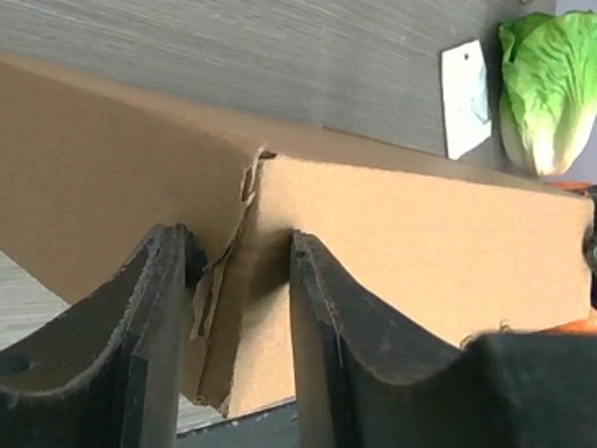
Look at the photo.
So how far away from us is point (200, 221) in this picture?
roughly 146 mm

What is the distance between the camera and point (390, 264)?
roughly 187 mm

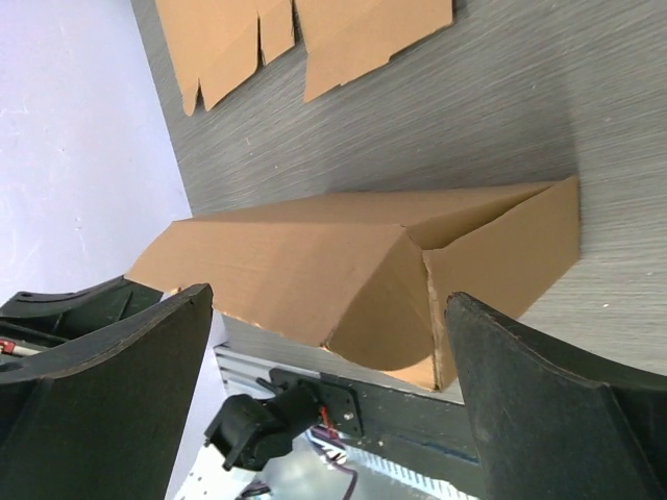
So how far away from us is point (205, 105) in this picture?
roughly 594 mm

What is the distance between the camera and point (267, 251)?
roughly 214 mm

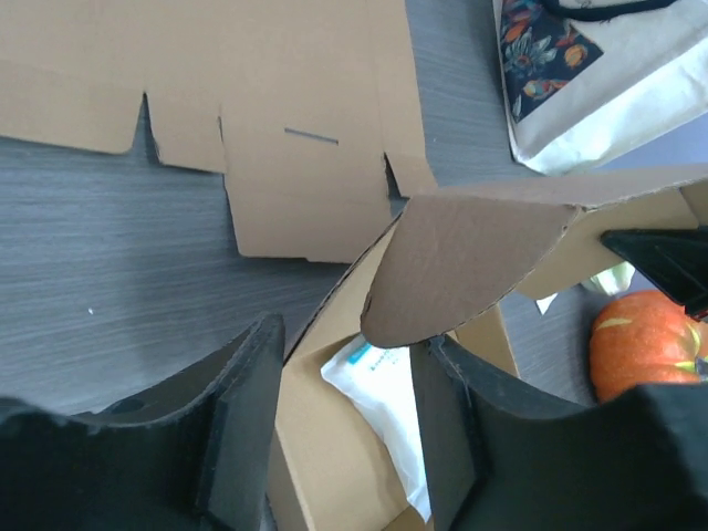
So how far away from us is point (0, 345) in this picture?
roughly 247 mm

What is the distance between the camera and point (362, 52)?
roughly 472 mm

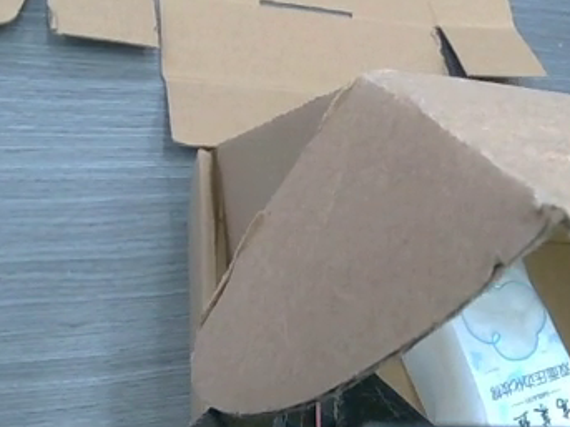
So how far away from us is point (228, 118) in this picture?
roughly 355 mm

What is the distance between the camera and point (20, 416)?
roughly 263 mm

